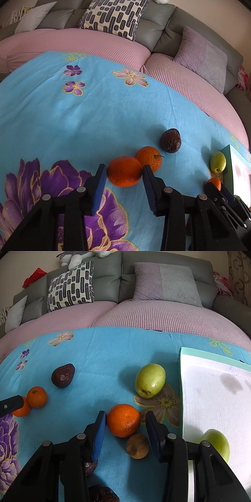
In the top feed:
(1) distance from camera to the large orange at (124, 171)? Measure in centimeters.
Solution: 10.9 cm or so.
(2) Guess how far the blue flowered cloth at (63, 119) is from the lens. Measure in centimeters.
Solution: About 14.9 cm from the camera.
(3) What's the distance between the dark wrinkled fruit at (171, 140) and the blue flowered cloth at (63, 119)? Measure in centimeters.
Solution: It comes to 15.7 cm.
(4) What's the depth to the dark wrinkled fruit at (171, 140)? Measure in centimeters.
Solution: Roughly 16.4 cm.
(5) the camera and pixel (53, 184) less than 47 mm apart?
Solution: no
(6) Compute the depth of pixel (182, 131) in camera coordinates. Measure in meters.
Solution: 0.218 m from the camera.
